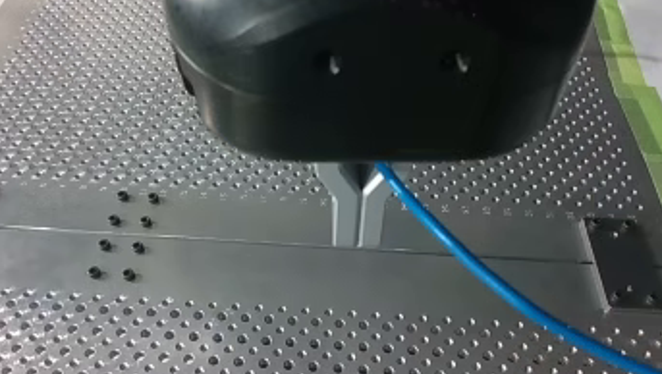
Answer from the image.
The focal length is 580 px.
The depth of the point at (x=109, y=68) is 27.8 inches.
Of the point at (x=574, y=226) and the point at (x=201, y=313), the more distant from the viewpoint is the point at (x=574, y=226).
Between the point at (x=141, y=91) and the point at (x=151, y=359), the one more in the foreground is the point at (x=151, y=359).
From the point at (x=182, y=261) to the point at (x=109, y=68) it is 12.2 inches.
distance from the point at (x=491, y=232) to the point at (x=201, y=313) is roughly 10.9 inches
The distance from the point at (x=151, y=359) to the point at (x=574, y=226) is 15.9 inches.
Along the camera's viewing axis, the point at (x=182, y=261) is 20.6 inches out.
The point at (x=491, y=232) lies at roughly 22.1 inches from the camera.
